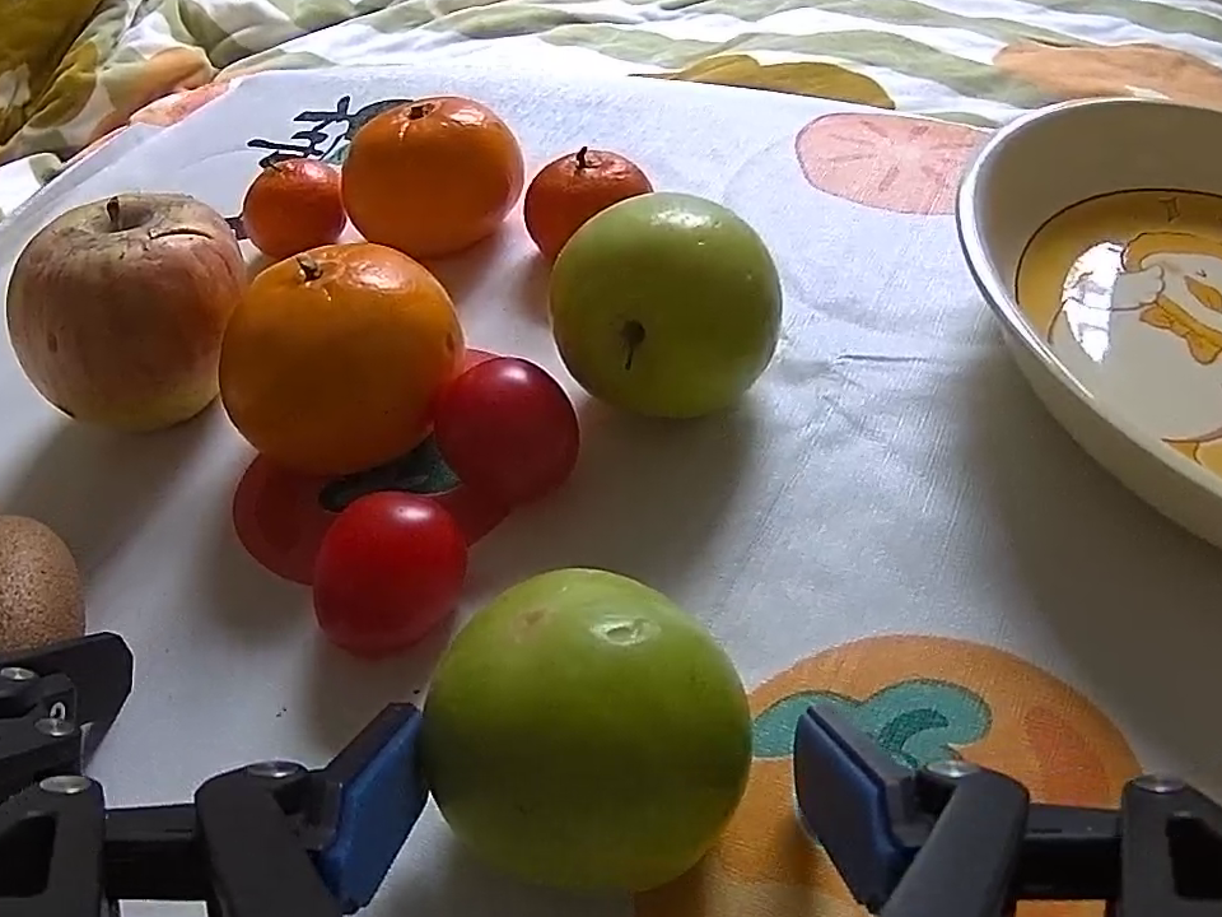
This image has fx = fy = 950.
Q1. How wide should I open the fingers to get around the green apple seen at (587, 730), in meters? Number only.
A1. 0.045

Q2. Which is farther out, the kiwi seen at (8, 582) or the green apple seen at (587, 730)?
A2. kiwi

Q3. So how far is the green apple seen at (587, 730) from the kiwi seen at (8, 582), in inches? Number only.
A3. 5.5

